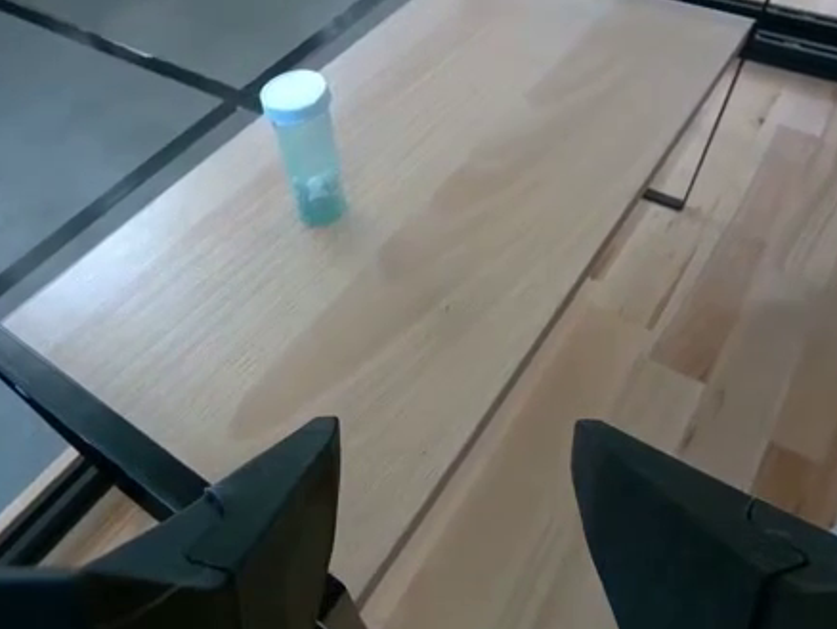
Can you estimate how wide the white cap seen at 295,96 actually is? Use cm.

around 3 cm

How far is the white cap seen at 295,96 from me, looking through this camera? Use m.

around 0.24 m

